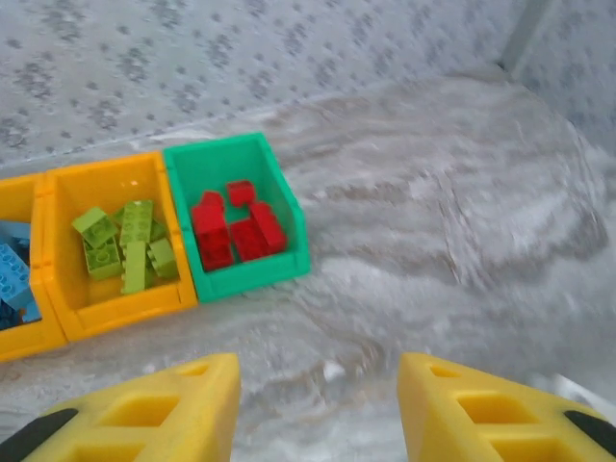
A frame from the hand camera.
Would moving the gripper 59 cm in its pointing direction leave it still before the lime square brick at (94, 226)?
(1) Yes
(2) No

(2) No

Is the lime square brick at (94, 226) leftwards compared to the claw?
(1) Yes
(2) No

(1) Yes

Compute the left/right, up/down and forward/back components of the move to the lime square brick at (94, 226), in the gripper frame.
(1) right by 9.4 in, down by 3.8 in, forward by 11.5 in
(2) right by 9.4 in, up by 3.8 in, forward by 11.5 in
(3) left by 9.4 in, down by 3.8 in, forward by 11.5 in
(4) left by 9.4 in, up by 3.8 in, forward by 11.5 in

(3) left by 9.4 in, down by 3.8 in, forward by 11.5 in

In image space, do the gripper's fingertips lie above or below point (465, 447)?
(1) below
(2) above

(2) above

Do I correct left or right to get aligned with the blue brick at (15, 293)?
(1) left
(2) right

(1) left

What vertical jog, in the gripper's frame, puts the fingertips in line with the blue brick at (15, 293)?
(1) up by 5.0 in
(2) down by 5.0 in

(2) down by 5.0 in

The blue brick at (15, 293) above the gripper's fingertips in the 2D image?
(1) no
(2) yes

(2) yes

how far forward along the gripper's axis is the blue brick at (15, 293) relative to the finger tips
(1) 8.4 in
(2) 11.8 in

(1) 8.4 in

